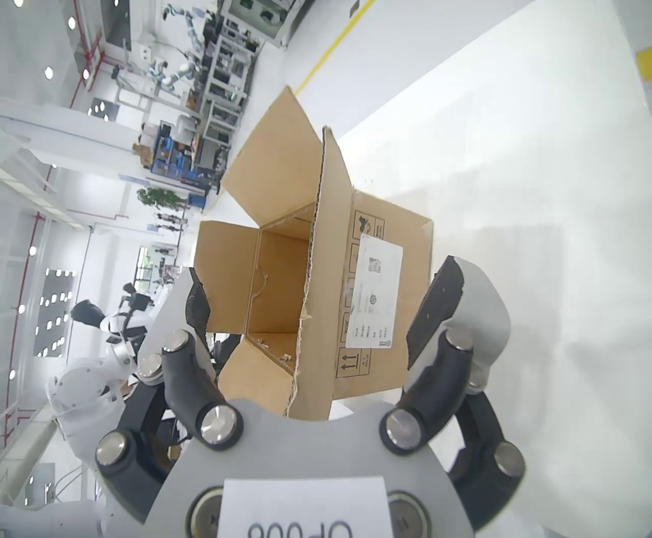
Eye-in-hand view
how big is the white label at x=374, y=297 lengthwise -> 127 millimeters
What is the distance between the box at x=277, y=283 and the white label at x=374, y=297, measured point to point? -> 299 millimeters
